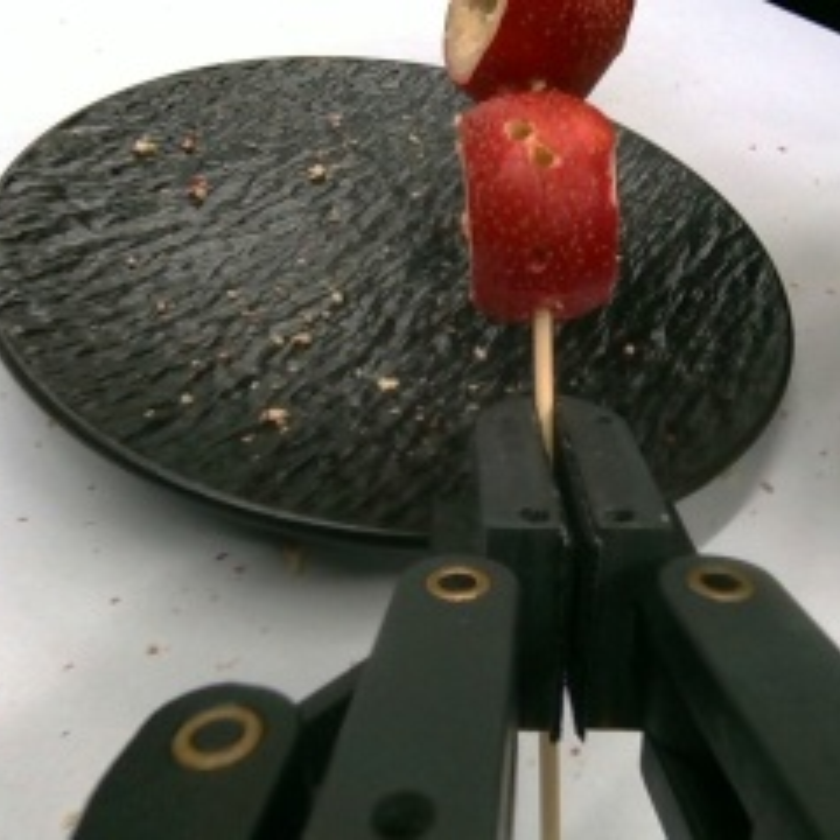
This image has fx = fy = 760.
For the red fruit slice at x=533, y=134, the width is 2 cm.
